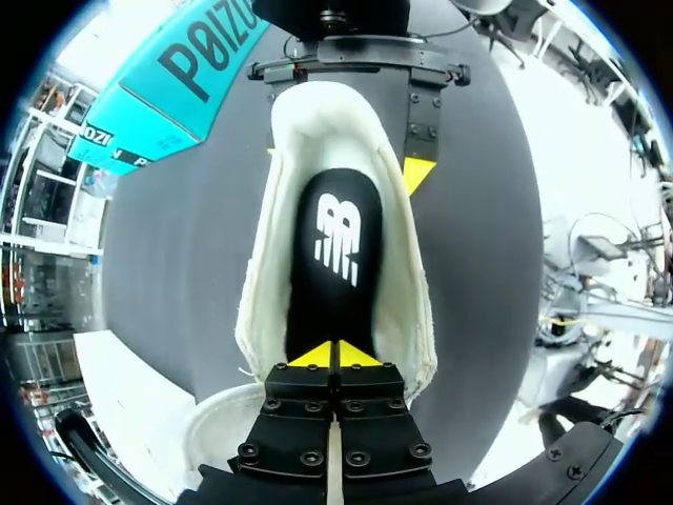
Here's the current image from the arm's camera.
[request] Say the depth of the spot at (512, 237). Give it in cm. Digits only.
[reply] 15.5
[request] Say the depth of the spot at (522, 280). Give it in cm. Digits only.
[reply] 15.1
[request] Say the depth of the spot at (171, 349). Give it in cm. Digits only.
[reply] 20.8
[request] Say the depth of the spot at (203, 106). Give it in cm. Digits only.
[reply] 19.5
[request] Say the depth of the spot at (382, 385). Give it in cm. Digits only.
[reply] 7.7
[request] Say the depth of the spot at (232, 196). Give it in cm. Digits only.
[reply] 20.3
